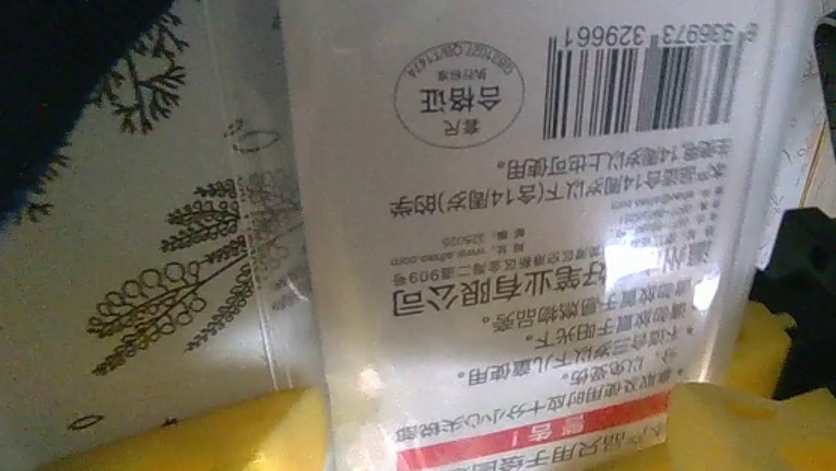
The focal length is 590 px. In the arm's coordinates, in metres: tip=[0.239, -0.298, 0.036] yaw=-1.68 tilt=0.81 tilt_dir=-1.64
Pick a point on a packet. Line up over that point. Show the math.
Packet: at (527, 136)
Where the gripper would land: (480, 399)
Offset right in the picture ≈ 0.006 m
Offset up in the picture ≈ 0.045 m
Picture right, in the arm's axes = (cos(yaw), sin(yaw)) = (cos(-1.68), sin(-1.68)) = (-0.109, -0.994)
Picture up, in the arm's axes = (-sin(yaw), cos(yaw)) = (0.994, -0.109)
Move = offset right × picture right + offset up × picture up = 0.006 × (-0.109, -0.994) + 0.045 × (0.994, -0.109) = (0.044, -0.011) m
New position = tip + move = (0.239, -0.298) + (0.044, -0.011) = (0.283, -0.309) m
Length of the move = √(0.044² + (-0.011)²) = 0.045 m
Lined up before the move (within 0.02 m)? 0.045 ≥ 0.02, so no
